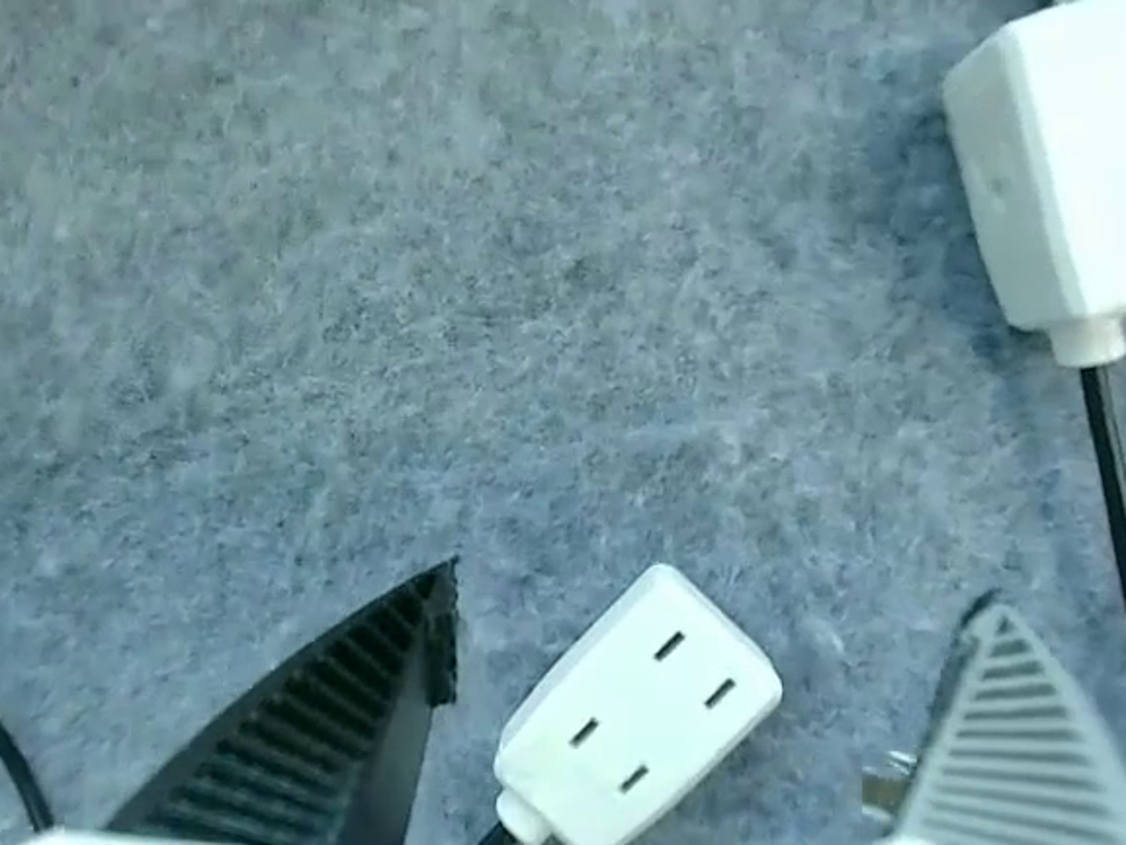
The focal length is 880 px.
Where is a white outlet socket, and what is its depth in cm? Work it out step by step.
Pixel: (640, 714)
Edges: (556, 664), (686, 791)
Span in the image = √((686 − 556)² + (791 − 664)²) = 182 px
Physical span ≈ 3.2 cm
Distance = focal length × physical span / span in the image = 880 × 3.2 / 182 = 15.5 cm
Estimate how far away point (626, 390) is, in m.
0.165
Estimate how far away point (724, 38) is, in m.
0.158
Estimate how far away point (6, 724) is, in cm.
19.0
